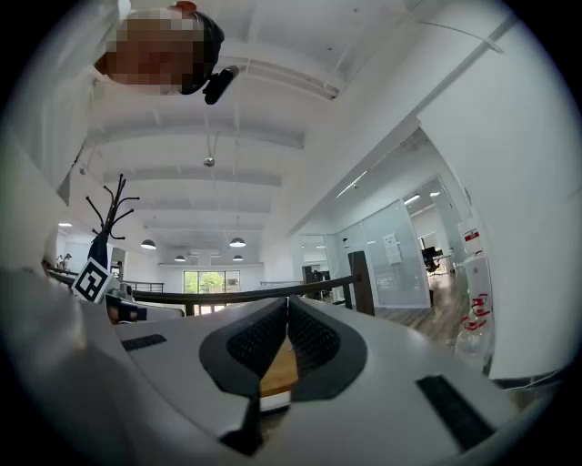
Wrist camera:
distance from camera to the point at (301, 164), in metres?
2.583
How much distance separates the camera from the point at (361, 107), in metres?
1.172
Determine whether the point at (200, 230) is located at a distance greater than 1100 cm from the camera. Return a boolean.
False
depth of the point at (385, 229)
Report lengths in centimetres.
288.1
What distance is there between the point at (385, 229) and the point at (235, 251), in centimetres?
616.1
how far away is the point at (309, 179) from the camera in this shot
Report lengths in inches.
91.0
